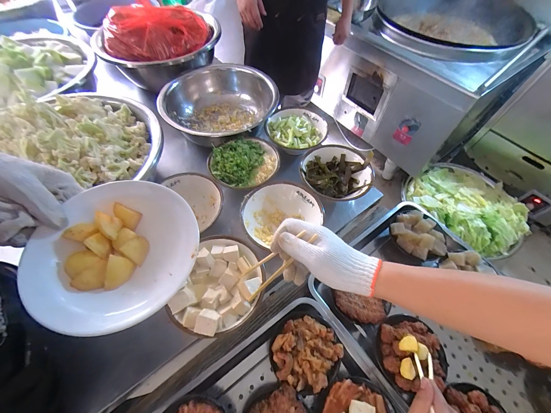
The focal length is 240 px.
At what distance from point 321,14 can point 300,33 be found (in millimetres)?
111

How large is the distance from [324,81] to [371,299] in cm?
152.0

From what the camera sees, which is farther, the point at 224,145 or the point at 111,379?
the point at 224,145

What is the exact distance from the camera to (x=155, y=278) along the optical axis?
271mm

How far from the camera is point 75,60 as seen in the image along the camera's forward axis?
2.324ft

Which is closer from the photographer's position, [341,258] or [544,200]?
[341,258]

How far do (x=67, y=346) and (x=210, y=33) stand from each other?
36.89 inches

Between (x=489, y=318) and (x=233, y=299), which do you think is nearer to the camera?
(x=489, y=318)

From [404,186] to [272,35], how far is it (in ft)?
3.634

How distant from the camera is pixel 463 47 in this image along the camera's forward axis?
111.9 centimetres

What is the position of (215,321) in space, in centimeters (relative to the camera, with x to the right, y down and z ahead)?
(-10.0, 19.0, 39.0)

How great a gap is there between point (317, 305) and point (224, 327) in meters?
0.200

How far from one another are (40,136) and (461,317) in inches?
28.73

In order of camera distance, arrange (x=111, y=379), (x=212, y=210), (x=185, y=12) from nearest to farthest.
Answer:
(x=111, y=379)
(x=212, y=210)
(x=185, y=12)

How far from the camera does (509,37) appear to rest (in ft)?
4.135

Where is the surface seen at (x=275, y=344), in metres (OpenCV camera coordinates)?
(0.000, 0.263, 0.448)

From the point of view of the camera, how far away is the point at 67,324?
0.223m

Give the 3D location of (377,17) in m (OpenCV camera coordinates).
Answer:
(0.609, -1.131, 1.410)

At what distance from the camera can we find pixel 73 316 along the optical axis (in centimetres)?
23.1

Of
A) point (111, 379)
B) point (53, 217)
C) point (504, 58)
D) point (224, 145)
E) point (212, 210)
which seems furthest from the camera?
point (504, 58)

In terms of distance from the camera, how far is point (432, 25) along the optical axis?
1432 mm

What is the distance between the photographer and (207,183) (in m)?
0.584

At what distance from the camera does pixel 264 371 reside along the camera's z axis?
1.526 ft
